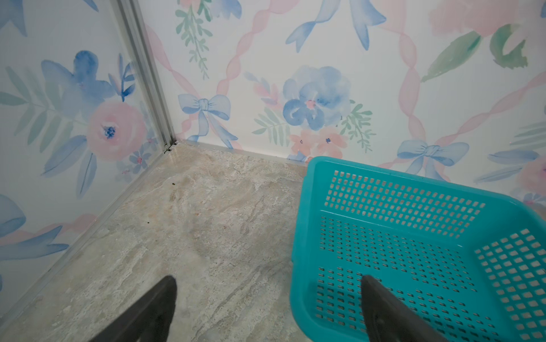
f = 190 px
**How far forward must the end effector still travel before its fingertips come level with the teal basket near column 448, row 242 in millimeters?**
~202 millimeters.

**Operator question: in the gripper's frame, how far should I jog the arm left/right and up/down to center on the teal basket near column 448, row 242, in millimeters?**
Right 337 millimeters / down 180 millimeters.

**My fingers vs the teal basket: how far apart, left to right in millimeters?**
Right 337 millimeters.

